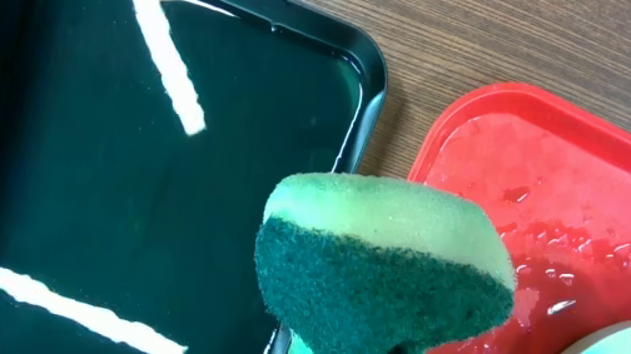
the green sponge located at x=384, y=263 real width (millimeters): 49
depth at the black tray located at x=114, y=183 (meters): 0.22
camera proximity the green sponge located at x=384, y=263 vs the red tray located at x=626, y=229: green sponge
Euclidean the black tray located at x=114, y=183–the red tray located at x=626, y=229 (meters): 0.30
